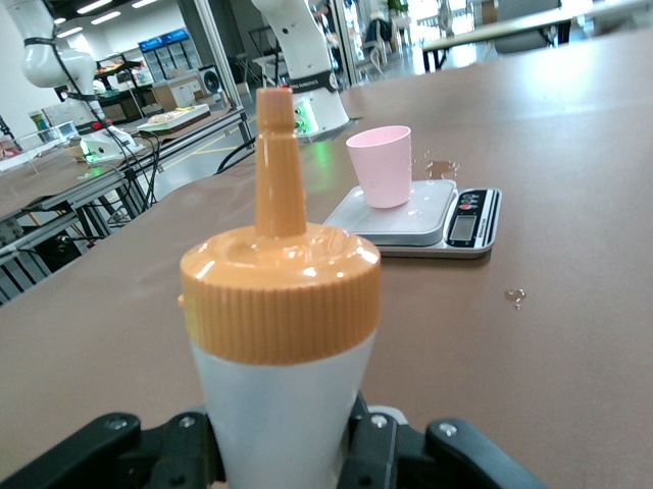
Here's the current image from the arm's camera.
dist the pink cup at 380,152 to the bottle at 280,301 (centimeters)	38
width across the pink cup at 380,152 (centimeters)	7
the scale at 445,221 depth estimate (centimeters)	45
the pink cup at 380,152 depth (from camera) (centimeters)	44
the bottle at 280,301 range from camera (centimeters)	8
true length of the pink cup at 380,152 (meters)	0.10
